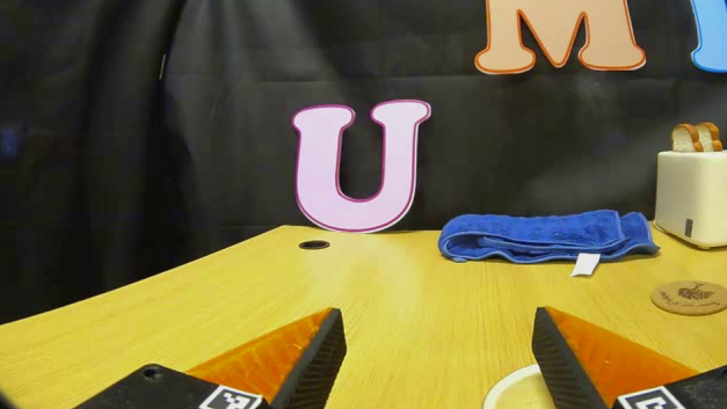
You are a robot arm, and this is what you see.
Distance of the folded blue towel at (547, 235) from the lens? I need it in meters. It's 0.560 m away.
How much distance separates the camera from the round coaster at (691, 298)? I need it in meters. Around 0.280 m.
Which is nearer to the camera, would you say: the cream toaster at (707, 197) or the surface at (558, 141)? Closer: the cream toaster at (707, 197)
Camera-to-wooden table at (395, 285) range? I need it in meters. 0.482 m or so.
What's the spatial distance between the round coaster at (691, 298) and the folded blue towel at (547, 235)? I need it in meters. That's roughly 0.293 m.
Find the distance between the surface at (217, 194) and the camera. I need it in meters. It's about 0.955 m away.
